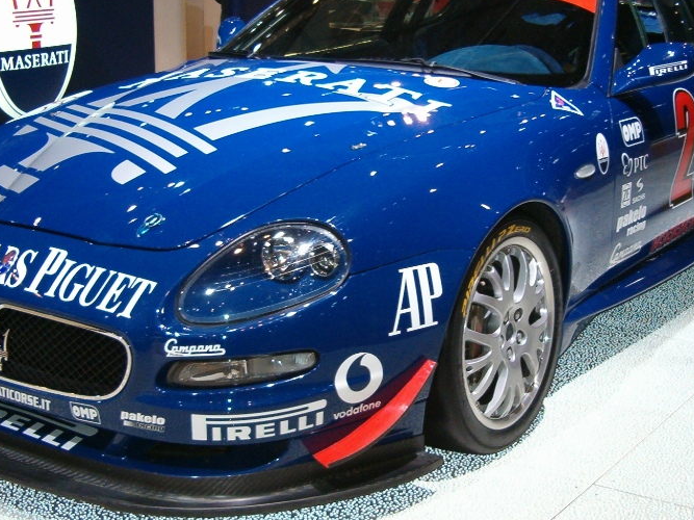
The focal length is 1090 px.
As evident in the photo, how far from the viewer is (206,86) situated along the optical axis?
9.89ft

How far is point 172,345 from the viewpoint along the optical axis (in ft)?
6.87

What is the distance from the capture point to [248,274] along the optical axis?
2.18 m

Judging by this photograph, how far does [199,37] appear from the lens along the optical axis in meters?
9.69

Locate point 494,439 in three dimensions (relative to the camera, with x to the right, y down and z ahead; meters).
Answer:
(0.36, 0.44, 2.65)

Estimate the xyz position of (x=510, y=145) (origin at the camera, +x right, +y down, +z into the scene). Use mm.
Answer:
(404, -285, 2678)

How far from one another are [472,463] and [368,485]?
458 mm

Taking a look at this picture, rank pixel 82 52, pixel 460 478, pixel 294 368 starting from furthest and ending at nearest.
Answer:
pixel 82 52 > pixel 460 478 > pixel 294 368

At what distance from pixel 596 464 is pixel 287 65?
1.47 metres

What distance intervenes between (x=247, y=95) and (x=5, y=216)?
75 cm

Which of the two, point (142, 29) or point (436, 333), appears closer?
point (436, 333)

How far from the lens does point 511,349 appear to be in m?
2.69

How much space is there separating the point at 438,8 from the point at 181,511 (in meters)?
1.87

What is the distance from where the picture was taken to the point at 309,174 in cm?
237

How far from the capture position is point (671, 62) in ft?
10.6

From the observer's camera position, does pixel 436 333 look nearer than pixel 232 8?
Yes

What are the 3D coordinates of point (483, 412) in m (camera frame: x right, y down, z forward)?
(0.33, 0.37, 2.65)

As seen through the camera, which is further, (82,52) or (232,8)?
(232,8)

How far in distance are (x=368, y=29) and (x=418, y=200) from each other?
122 centimetres

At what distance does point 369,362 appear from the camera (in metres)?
2.26

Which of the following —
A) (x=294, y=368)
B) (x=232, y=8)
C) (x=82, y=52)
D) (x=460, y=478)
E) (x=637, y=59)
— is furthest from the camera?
(x=232, y=8)

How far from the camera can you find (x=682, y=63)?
327 centimetres

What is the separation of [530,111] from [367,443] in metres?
1.05
